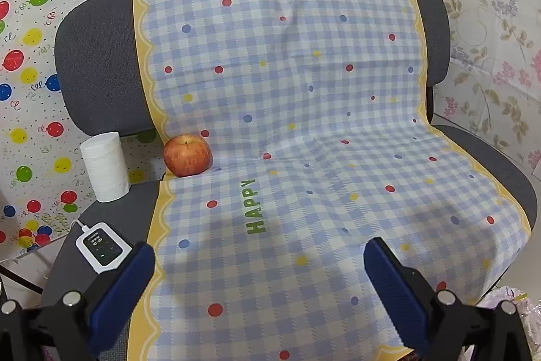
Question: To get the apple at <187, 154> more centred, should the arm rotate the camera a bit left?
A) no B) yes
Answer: B

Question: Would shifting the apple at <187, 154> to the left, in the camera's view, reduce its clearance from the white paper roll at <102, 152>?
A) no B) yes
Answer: B

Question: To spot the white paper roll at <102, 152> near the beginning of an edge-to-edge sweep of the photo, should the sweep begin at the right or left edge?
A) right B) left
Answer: B

